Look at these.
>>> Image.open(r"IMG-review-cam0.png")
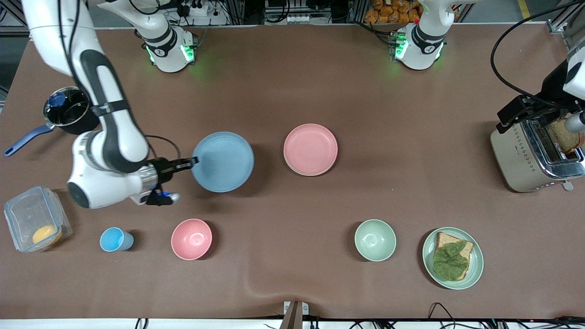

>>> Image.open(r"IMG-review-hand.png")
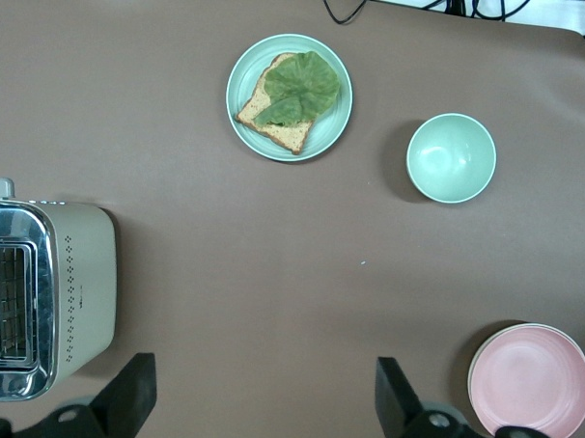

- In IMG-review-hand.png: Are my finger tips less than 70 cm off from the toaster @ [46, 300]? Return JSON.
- {"result": true}
